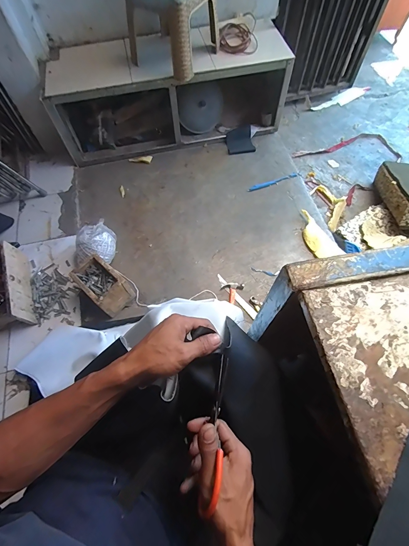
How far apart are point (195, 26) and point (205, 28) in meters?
0.056

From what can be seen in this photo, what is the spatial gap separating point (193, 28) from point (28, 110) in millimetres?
912

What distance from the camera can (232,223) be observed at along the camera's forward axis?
1384 mm

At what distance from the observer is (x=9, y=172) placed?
4.341 feet

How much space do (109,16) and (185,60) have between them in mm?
520

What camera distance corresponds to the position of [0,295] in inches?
44.90

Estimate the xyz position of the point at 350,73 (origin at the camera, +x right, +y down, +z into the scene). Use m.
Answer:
(0.985, -1.341, 1.879)

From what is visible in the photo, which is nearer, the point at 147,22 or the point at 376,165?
the point at 147,22

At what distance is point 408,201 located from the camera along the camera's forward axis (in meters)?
1.240

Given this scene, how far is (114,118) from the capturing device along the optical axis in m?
1.439

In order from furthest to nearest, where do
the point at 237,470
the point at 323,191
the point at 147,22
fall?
the point at 323,191, the point at 147,22, the point at 237,470

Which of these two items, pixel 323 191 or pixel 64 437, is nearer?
pixel 64 437

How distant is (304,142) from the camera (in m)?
1.814

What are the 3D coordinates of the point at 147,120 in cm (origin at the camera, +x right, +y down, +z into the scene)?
(-30.5, -82.1, 149.9)

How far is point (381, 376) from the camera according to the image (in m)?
0.396

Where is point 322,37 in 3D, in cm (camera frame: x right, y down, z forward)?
(69.3, -138.2, 164.1)

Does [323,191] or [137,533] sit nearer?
[137,533]

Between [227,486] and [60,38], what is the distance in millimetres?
1837

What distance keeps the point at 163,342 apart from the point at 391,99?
8.232 ft

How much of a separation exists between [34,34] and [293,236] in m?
1.494

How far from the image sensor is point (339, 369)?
1.309 feet

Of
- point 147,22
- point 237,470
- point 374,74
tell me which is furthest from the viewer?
point 374,74

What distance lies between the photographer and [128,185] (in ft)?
4.838
